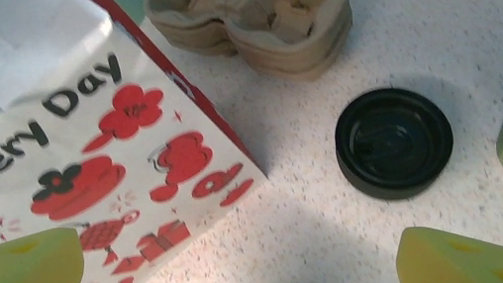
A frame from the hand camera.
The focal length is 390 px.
> Tell me: does a rightward step of the gripper take it away from the printed paper bag near x=105, y=152? (yes/no)
Yes.
> Is the straight-line separation between the black lid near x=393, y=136 and the gripper's fingertips at most 700mm? (yes/no)
Yes.
